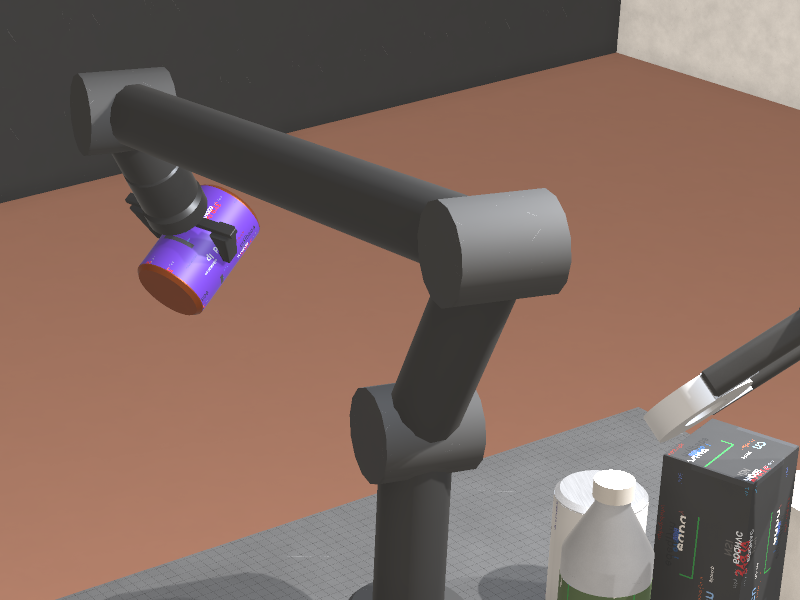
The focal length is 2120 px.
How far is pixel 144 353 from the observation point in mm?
4183

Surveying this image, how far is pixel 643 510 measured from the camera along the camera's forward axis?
1644mm

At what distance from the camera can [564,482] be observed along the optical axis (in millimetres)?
1668

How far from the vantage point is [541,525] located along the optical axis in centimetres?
182.9

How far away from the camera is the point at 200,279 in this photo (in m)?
1.999

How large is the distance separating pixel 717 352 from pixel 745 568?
9.257ft

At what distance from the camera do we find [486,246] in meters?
1.367

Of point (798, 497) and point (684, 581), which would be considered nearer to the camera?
point (684, 581)

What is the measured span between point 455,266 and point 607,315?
311.4 cm

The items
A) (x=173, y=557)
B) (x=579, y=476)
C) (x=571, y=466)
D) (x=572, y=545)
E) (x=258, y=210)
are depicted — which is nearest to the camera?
(x=572, y=545)

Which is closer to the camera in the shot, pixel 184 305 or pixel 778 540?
pixel 778 540

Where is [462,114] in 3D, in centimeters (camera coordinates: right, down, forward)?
(16.7, -49.7, 568.0)

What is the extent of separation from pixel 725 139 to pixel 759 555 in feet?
13.568

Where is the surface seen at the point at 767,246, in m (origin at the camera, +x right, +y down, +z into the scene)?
(0.845, -0.123, 4.873)

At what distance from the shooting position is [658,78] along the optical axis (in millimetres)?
6066

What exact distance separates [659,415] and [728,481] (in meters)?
0.166

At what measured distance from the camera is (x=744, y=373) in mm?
1327
